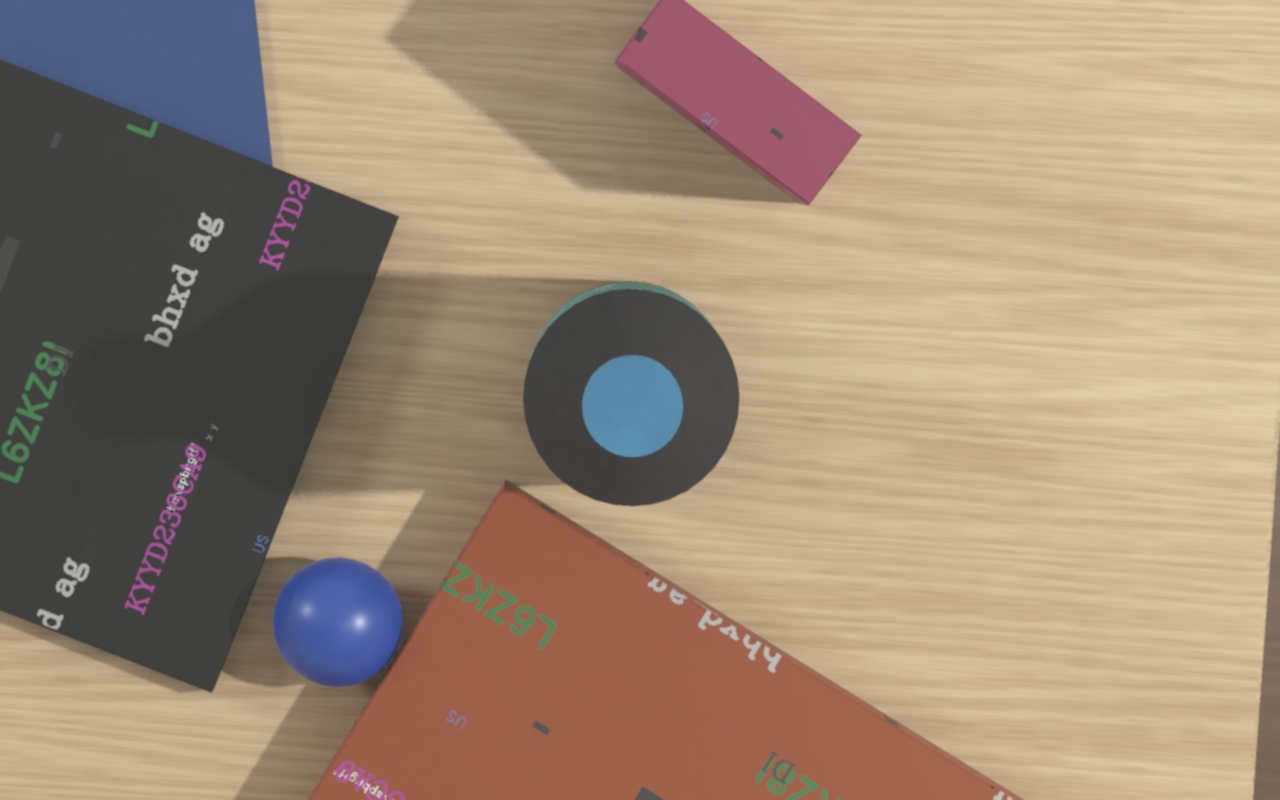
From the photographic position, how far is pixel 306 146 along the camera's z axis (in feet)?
5.755

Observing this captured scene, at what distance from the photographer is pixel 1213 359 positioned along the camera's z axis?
176.0 centimetres

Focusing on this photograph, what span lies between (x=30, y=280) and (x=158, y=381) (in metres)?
0.054

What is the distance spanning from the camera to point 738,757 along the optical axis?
5.688ft

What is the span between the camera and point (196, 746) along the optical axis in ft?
5.782

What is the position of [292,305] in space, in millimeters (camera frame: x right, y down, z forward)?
(-115, -31, 1743)

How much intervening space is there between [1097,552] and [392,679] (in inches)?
9.44

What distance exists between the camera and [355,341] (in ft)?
5.764

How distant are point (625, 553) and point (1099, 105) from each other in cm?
21.7

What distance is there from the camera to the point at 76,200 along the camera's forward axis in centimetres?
174.1

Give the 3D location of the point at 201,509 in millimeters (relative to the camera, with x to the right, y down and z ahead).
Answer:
(-145, 36, 1745)

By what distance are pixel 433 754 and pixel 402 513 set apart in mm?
84

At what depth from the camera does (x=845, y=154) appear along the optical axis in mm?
1666

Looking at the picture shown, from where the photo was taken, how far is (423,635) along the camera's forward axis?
173.1 cm
